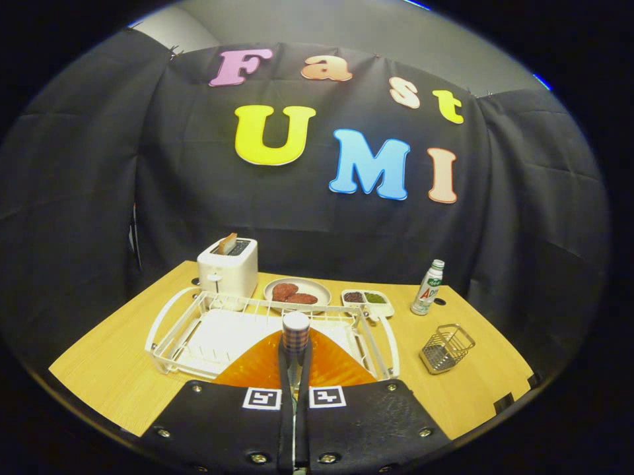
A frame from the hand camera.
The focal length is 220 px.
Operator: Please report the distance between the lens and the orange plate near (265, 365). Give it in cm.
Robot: It's about 8.8 cm away.
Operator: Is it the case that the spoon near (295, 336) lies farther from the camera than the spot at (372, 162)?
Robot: nope
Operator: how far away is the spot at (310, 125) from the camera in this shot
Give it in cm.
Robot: Depth: 76.0 cm.
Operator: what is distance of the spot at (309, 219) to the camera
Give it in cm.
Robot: It's roughly 83.0 cm from the lens.
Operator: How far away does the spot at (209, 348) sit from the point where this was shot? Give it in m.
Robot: 0.334 m from the camera.
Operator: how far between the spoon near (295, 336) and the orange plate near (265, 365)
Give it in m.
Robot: Straight line: 0.024 m.
